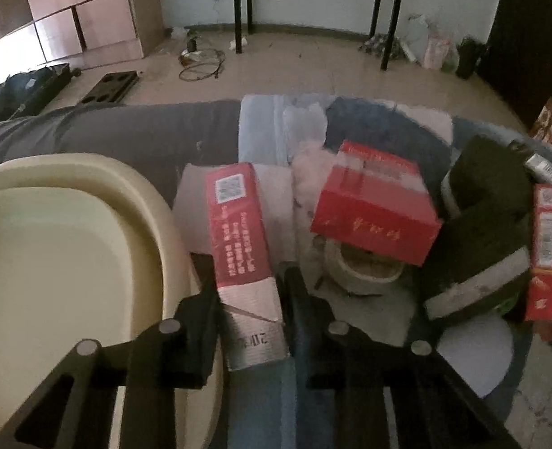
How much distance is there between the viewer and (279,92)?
991 millimetres

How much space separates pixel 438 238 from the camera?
10.8cm

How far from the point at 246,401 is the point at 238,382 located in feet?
0.035

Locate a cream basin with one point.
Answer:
(29,269)

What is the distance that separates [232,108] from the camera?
20.7 centimetres

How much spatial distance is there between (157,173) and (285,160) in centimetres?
8.5

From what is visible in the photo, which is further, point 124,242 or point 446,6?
point 446,6

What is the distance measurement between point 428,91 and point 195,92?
1102mm

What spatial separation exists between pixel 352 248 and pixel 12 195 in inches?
8.64

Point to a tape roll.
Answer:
(362, 269)

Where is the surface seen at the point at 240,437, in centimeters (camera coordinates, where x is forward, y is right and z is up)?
(10.1, -1.4, -10.0)

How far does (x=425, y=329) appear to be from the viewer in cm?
12.9

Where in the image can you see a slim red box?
(544, 251)

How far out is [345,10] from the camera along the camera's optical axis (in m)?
1.234

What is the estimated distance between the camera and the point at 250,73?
1065mm

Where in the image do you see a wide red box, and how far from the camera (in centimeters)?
(376, 210), 9.7 centimeters

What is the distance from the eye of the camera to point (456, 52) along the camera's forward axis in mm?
1172

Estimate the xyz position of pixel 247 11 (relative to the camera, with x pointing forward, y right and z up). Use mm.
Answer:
(1253, -139, 1206)

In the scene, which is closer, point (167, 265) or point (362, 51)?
point (167, 265)

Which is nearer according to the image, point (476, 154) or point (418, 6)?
point (476, 154)

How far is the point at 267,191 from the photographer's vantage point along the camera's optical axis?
0.163 m
